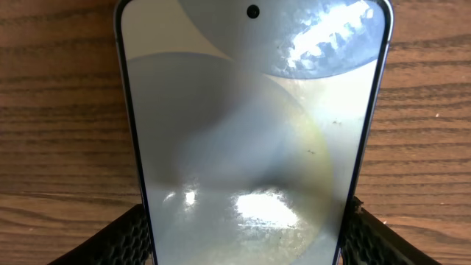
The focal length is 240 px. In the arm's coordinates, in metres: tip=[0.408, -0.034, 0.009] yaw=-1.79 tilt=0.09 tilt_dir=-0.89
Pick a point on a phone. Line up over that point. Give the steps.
Phone: at (252, 73)
Where the gripper would land: (233, 217)
Error right in the image ≈ 0.006 m
Error up in the image ≈ 0.058 m
Image right, in the arm's axes = (cos(yaw), sin(yaw)) = (cos(-1.79), sin(-1.79)) = (-0.217, -0.976)
Image up, in the arm's axes = (-sin(yaw), cos(yaw)) = (0.976, -0.217)
Move = error right · image right + error up · image up = 0.006 · (-0.217, -0.976) + 0.058 · (0.976, -0.217) = (0.055, -0.018) m
Goal = tip + move = (0.408, -0.034) + (0.055, -0.018) = (0.463, -0.052) m
Distance to move = √(0.055² + (-0.018)²) = 0.058 m
Already lined up (within 0.02 m)? 0.058 ≥ 0.02, so no
